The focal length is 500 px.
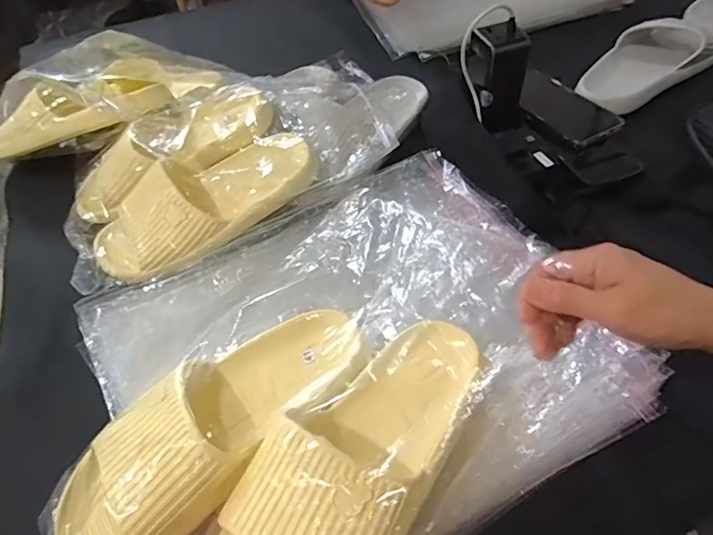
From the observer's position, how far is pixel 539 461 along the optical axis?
360mm

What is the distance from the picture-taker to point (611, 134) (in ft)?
1.944

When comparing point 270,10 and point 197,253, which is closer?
point 197,253

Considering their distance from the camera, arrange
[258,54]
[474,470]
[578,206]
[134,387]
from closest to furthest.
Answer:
[474,470], [134,387], [578,206], [258,54]

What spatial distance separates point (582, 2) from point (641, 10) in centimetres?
9.7

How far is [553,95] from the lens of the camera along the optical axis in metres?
0.693

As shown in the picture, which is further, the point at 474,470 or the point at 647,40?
the point at 647,40

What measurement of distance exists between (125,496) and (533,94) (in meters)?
0.696

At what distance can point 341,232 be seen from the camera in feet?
1.472

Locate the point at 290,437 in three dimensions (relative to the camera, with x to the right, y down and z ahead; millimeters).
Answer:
(-43, 112, 326)

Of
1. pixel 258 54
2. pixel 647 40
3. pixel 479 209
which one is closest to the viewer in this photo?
pixel 479 209

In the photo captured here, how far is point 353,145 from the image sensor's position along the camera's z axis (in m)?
0.564

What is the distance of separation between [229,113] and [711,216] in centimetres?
54.0

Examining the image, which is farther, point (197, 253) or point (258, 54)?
point (258, 54)

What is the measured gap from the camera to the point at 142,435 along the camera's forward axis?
352 millimetres

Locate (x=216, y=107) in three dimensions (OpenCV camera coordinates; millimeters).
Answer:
(-163, -186, 575)

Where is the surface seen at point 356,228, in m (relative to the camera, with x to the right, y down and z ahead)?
(0.000, -0.035, 0.440)

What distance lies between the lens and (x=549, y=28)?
0.927m

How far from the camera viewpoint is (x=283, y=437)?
12.98 inches

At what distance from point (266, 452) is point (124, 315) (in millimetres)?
194

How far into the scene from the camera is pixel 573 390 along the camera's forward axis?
0.382 metres

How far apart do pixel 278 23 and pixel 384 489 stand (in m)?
0.896

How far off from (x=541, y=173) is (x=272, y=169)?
0.300m
